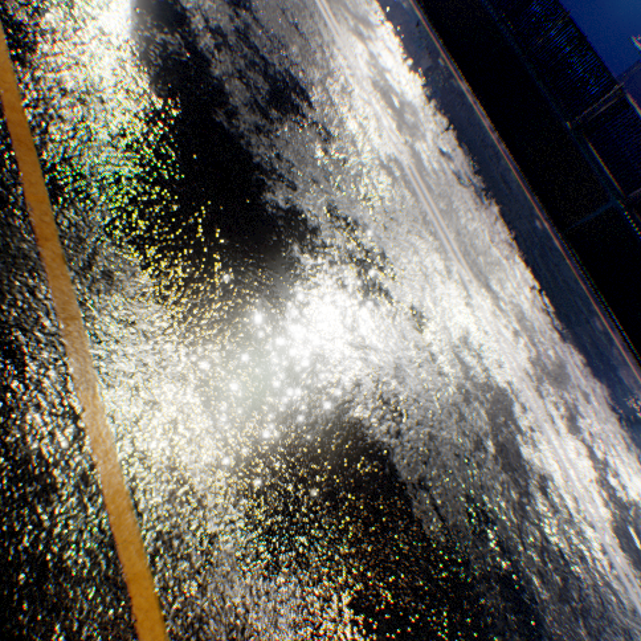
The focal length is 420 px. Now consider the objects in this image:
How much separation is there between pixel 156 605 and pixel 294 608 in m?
0.90

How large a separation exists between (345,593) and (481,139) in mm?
11701

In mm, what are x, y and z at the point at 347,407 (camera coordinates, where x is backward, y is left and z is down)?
(-3725, -232, 777)

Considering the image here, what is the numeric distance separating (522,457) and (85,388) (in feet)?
16.4

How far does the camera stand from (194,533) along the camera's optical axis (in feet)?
7.72

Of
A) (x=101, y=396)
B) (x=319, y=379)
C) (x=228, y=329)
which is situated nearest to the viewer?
(x=101, y=396)

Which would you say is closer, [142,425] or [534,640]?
[142,425]

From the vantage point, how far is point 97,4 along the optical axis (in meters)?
4.19

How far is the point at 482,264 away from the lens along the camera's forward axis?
24.8ft

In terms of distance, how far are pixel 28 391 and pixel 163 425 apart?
77 cm

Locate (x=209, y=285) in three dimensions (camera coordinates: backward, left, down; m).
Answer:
(-3.38, 0.90, -0.27)

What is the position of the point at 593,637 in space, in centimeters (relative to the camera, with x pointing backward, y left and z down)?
(-445, -287, 336)

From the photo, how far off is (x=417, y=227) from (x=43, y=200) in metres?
5.03

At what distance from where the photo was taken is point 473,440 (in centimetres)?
477

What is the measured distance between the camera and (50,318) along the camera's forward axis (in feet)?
7.98

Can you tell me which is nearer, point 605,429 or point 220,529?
point 220,529

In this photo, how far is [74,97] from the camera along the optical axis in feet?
11.2

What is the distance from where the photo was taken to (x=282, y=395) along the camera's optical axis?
3.31m

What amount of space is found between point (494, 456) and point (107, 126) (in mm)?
5076

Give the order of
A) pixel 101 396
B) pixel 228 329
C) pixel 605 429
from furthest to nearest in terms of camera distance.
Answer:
pixel 605 429
pixel 228 329
pixel 101 396

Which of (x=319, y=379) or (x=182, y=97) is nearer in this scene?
(x=319, y=379)

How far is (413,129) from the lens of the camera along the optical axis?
28.2 feet

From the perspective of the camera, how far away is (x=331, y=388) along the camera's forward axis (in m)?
3.71
